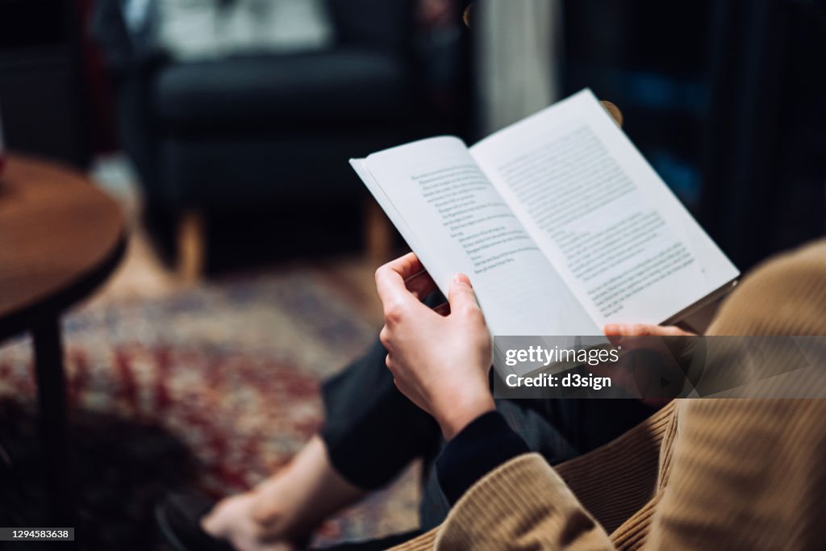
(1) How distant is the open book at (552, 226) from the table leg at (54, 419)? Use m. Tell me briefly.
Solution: Roughly 0.72 m.
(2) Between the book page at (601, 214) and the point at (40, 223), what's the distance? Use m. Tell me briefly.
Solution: About 0.85 m apart.
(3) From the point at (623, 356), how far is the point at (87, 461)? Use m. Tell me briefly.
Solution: About 0.93 m, straight-line.
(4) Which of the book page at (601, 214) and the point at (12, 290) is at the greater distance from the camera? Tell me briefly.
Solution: That would be the point at (12, 290).
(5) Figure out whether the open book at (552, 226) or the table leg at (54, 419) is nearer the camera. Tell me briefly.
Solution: The open book is nearer the lens.
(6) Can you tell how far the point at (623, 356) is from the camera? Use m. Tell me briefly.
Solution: Somewhere near 1.04 m.
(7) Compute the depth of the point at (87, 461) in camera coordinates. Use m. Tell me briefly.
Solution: It's 1.67 m away.
